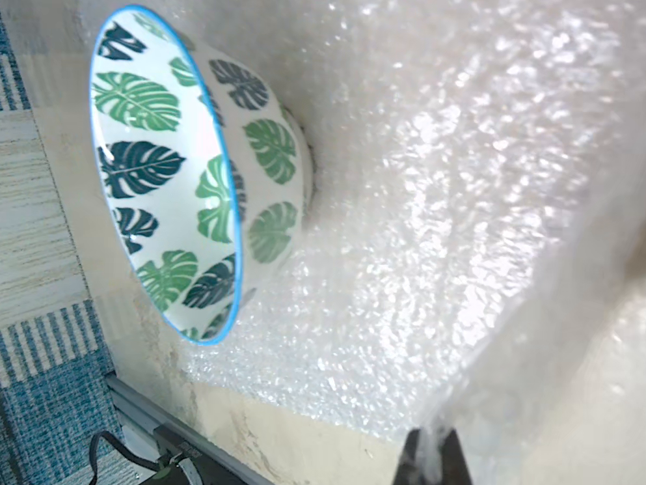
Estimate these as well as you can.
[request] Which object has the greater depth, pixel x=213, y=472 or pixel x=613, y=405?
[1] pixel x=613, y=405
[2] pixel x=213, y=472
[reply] [2] pixel x=213, y=472
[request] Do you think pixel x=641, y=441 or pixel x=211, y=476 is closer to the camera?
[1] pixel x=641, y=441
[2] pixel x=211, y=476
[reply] [1] pixel x=641, y=441
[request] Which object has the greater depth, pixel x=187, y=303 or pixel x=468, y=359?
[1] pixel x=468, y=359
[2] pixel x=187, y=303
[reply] [2] pixel x=187, y=303
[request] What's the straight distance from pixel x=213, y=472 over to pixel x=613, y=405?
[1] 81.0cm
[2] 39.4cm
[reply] [2] 39.4cm
